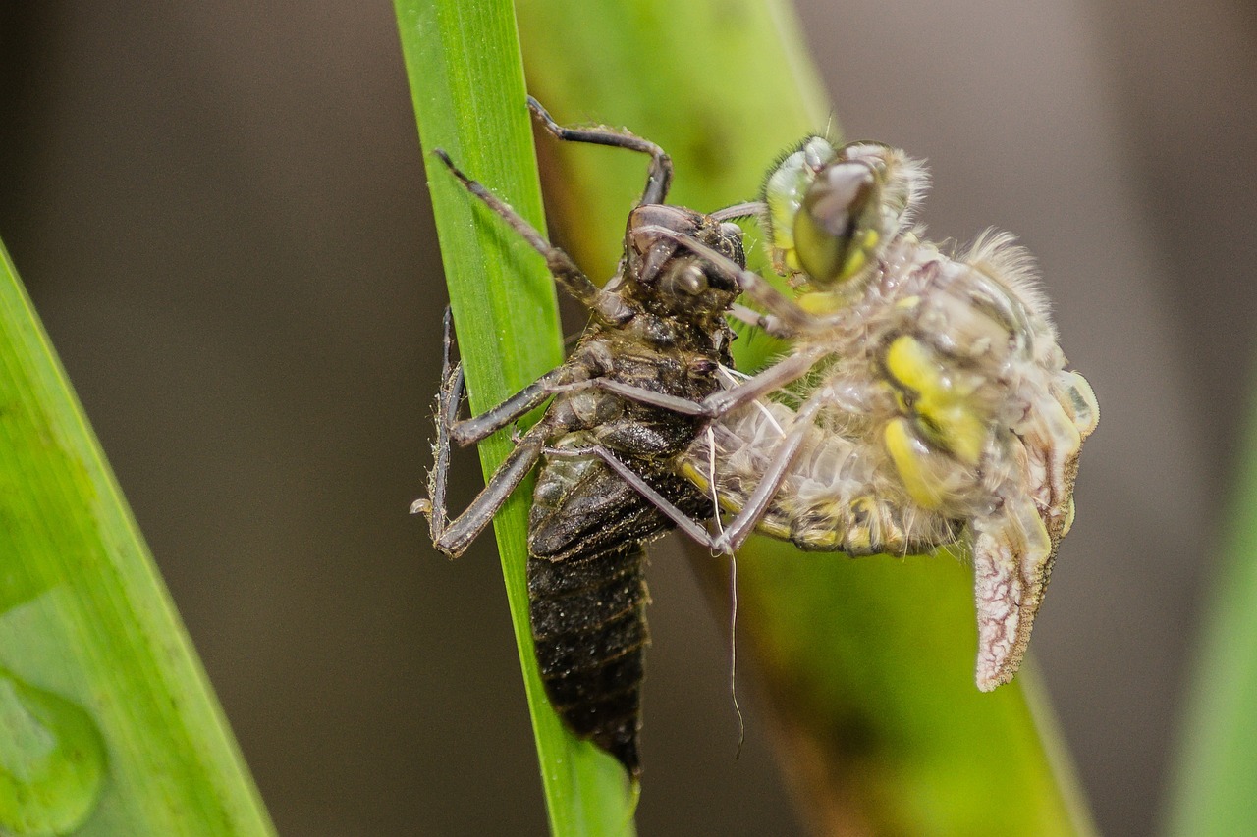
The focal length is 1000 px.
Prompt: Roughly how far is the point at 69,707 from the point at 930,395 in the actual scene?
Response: About 32 millimetres.

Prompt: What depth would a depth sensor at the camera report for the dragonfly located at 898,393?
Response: About 41 millimetres.

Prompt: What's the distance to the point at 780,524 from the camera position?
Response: About 42 millimetres.

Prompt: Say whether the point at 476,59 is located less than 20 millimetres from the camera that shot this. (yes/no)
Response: No.

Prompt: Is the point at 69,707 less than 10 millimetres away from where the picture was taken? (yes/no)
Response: No.

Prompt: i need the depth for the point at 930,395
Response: About 40 millimetres.

